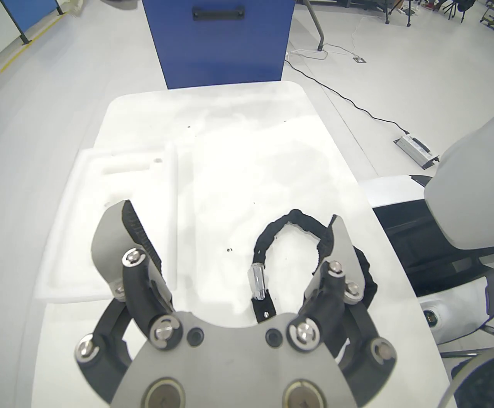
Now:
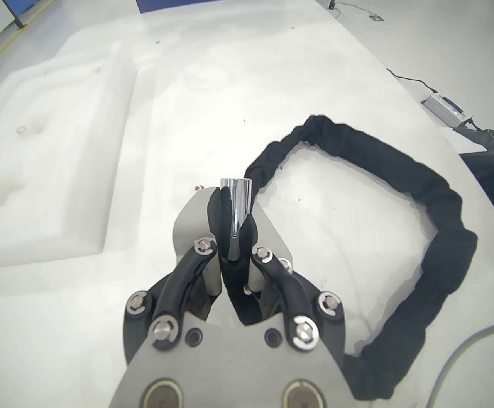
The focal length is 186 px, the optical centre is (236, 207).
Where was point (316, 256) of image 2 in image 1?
[294, 292]
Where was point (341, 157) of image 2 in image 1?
[310, 232]
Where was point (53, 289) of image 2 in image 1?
hidden
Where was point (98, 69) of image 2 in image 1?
[155, 158]
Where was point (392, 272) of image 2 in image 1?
hidden
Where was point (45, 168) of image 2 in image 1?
hidden
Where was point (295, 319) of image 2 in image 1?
on the gripper
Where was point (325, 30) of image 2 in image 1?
[307, 124]
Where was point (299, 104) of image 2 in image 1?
[287, 191]
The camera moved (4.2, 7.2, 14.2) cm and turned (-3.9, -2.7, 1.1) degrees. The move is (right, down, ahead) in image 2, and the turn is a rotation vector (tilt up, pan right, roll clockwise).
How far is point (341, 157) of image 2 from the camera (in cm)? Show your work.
Match in image 1: (310, 232)
Lens distortion: small
Corrected for the turn = (310, 232) rotated by (3.9, 2.7, -1.1) degrees = (320, 218)
Parallax in y = 218 − 157 = 61 px
Pixels from centre = 218 − 207 = 11 px
Depth = (focal length × move down − pixels from centre × move ahead) / parallax = (186 × 7.2 − 11 × 14.2) / 61 = (1339.2 − 156.2) / 61 = 1183 / 61 = 19.4 cm
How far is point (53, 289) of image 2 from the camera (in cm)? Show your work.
Match in image 1: hidden, so can't triangulate
Depth by eye ≈ 14.8 cm
